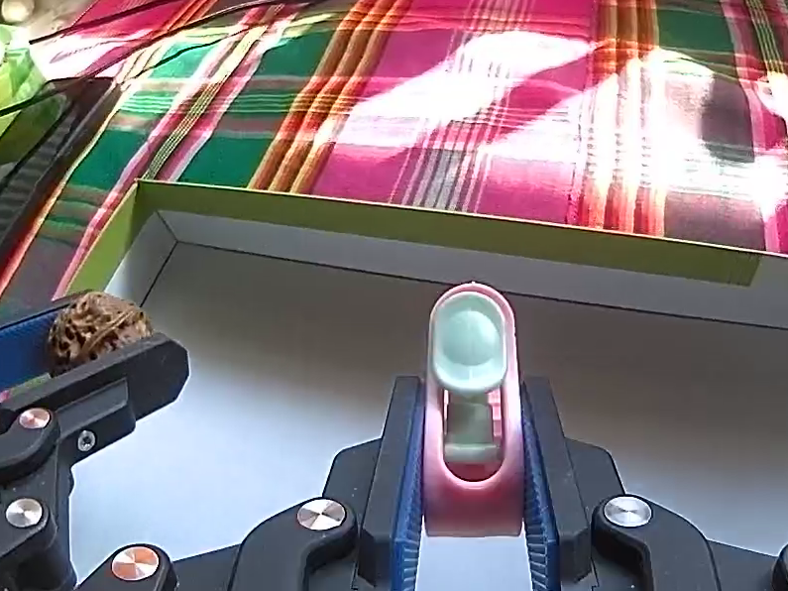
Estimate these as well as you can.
<question>Looking through the camera, how would the small pink clip @ [471, 358] have to move, left/right, up/down and forward/back, to end up at the box @ [735, 381]? Use inches.</question>
<answer>3.0in to the right, 0.7in down and 1.8in forward</answer>
<question>is the small pink clip narrow enough for a gripper opening of 2in?</question>
<answer>yep</answer>
